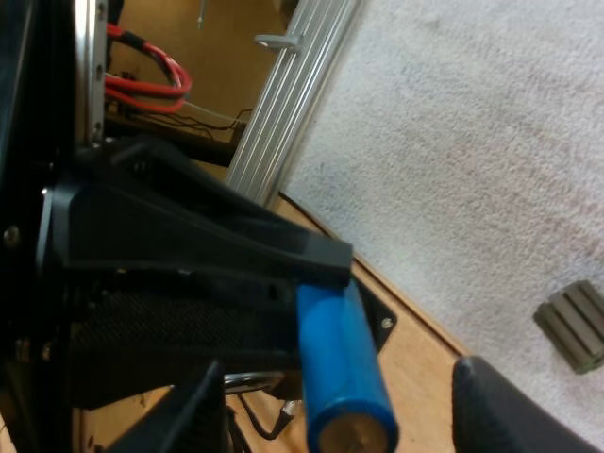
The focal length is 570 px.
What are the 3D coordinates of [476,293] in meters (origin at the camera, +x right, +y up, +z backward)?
(0.121, -0.041, -0.419)

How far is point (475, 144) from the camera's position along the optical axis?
1.429ft

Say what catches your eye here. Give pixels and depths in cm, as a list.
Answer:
- table (425, 378): 44.4 cm

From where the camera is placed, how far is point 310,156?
1.893 feet

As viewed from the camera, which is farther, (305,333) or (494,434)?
(305,333)

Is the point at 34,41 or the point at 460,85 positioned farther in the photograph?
the point at 460,85

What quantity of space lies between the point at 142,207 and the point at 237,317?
0.049 meters

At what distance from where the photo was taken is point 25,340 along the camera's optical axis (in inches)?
6.20

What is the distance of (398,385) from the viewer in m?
0.462

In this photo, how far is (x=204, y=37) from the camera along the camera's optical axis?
2.217 m

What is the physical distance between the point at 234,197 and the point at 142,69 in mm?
2576

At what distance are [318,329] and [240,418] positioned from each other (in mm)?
484

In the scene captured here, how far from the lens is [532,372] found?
0.381 metres

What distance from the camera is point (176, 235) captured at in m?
0.150

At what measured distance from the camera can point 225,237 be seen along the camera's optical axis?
152 mm

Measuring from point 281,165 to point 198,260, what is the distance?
456mm

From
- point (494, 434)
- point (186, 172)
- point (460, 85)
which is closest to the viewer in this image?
point (494, 434)

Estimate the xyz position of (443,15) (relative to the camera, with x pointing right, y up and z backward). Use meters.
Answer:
(0.110, 0.181, -0.475)
